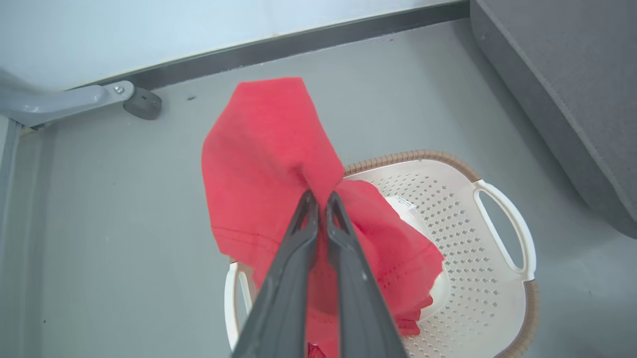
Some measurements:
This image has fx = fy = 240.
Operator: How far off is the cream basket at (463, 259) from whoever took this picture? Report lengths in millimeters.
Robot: 337 millimeters
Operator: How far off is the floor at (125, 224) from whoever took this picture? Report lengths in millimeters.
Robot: 417 millimeters
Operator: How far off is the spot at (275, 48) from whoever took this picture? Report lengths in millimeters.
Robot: 513 millimeters
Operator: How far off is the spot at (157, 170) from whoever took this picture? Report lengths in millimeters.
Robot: 450 millimeters
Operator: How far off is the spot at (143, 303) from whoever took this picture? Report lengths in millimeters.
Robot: 378 millimeters
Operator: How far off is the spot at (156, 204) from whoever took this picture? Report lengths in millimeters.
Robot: 430 millimeters
